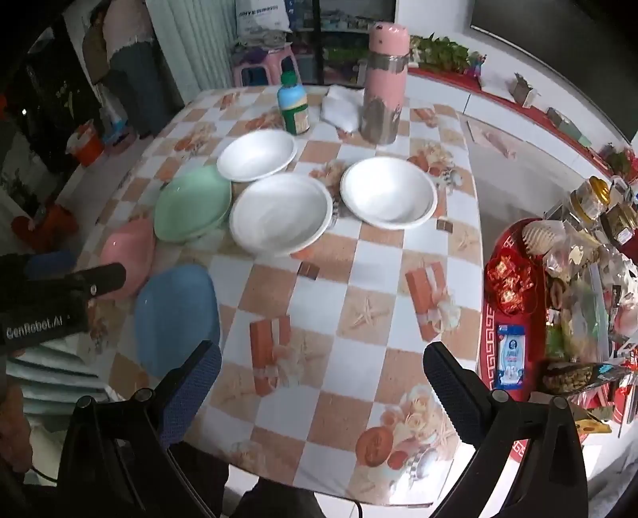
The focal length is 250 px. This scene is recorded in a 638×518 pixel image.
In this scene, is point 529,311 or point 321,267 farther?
point 529,311

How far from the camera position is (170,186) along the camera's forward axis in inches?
14.05

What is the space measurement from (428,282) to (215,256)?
29.1 centimetres

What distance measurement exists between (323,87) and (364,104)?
0.256 metres

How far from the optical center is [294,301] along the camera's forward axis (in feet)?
0.977

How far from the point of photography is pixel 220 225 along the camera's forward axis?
347mm

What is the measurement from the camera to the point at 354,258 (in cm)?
31.6

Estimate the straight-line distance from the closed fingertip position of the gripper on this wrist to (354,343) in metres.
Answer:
0.156

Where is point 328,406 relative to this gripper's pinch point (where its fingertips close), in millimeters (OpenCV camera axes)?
(7, 114, 118)

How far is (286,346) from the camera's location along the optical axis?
0.908 feet

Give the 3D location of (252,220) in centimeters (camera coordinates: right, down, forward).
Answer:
(-9.4, -7.1, 32.2)

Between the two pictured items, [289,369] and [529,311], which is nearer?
[289,369]

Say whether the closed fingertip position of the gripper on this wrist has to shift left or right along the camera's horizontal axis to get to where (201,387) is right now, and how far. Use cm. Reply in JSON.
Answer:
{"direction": "left", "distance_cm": 4.9}

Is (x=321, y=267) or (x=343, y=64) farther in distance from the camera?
(x=343, y=64)

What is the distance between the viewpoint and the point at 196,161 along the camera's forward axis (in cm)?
41.5

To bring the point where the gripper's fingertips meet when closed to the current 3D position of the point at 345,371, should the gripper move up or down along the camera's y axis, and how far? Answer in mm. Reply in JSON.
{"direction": "down", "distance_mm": 76}

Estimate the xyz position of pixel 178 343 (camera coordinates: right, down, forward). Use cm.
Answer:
(-18.6, 9.2, 27.1)

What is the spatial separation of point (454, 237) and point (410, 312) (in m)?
0.133

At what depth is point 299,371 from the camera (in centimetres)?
26.5

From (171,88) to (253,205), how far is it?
209.6cm

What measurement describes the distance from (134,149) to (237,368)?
7.150ft

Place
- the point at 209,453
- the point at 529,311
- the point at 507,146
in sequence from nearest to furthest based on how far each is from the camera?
the point at 209,453 < the point at 529,311 < the point at 507,146

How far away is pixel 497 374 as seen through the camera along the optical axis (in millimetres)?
398

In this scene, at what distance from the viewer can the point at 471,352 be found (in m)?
0.253

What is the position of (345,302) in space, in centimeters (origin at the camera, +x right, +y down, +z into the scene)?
(2.9, 3.6, 29.4)

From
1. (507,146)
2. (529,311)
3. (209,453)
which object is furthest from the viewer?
(507,146)

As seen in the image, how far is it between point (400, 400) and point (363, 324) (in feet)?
0.330
